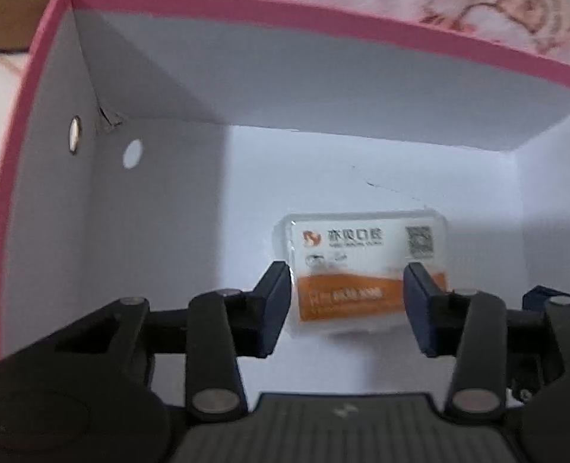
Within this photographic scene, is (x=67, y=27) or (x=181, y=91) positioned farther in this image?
(x=181, y=91)

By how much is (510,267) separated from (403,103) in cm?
13.6

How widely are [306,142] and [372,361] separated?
0.13 metres

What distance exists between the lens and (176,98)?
0.22 metres

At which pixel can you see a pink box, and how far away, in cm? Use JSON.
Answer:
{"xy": [339, 20], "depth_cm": 15.8}

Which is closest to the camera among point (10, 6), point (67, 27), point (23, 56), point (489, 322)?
point (489, 322)

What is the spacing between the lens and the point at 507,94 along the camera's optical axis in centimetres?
20.8

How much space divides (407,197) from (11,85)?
255mm

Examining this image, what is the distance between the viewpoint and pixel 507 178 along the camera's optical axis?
0.28 m

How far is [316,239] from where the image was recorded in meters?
0.21

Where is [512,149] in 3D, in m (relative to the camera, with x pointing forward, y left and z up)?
(0.283, -0.162, 0.056)

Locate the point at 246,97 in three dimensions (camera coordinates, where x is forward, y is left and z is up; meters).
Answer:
(0.219, 0.021, 0.068)

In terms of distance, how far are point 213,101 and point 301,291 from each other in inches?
4.21

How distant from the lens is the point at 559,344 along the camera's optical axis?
0.234ft

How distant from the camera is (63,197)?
0.18 metres

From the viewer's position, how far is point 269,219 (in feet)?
0.80

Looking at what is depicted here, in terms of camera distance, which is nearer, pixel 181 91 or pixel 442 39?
pixel 442 39

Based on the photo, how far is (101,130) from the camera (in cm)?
22.7
